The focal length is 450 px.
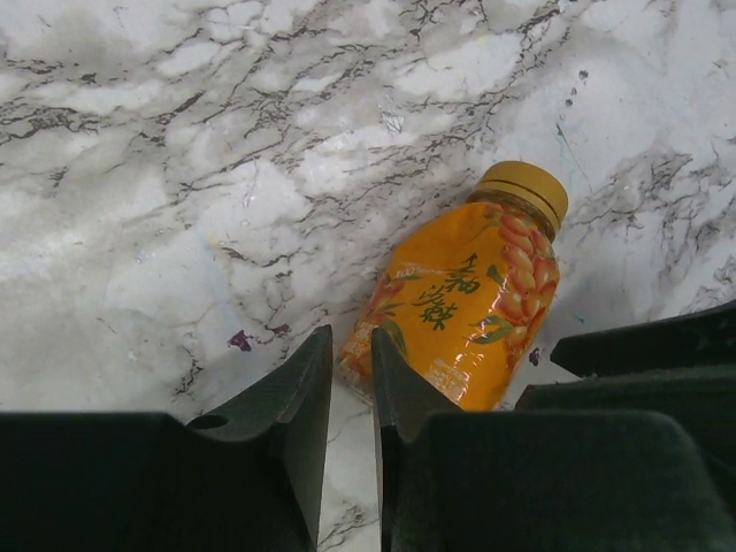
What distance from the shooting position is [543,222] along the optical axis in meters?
0.178

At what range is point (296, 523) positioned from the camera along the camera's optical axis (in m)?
0.077

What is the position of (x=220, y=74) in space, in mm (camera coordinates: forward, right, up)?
(172, -58, 80)

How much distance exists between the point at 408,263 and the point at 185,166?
9.2 centimetres

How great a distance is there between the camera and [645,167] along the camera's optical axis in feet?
0.874

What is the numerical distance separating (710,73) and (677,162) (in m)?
0.065

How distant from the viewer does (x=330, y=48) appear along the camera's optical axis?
0.188m

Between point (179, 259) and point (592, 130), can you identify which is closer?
point (179, 259)

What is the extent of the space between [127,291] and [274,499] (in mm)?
130

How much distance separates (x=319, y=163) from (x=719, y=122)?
0.275 metres

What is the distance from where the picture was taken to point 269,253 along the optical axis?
0.600ft

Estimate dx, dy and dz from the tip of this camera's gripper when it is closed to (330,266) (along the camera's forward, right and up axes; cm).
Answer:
(4.4, -1.1, 2.5)

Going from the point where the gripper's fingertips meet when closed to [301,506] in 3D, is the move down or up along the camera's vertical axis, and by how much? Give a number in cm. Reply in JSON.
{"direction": "down", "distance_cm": 2.2}

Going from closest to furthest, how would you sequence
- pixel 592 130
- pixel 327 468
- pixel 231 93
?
1. pixel 231 93
2. pixel 327 468
3. pixel 592 130

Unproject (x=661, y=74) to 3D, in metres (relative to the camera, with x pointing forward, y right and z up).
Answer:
(0.268, 0.174, 0.125)

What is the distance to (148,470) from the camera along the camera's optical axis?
0.035 metres

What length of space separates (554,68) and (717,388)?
0.187 m

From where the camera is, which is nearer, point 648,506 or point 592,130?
point 648,506

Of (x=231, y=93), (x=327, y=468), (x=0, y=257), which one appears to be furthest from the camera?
(x=327, y=468)

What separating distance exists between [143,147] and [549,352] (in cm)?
21.5

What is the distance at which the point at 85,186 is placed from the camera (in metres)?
0.157

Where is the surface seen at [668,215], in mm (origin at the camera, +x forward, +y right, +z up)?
(277, 184, 41)

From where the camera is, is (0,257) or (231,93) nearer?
(0,257)

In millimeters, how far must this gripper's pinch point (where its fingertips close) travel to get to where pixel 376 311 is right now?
23

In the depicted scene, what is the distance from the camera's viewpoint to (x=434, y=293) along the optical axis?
0.160 meters

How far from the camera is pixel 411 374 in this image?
0.334 ft

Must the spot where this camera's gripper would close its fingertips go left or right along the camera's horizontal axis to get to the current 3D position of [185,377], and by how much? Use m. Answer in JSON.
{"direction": "left", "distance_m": 0.065}
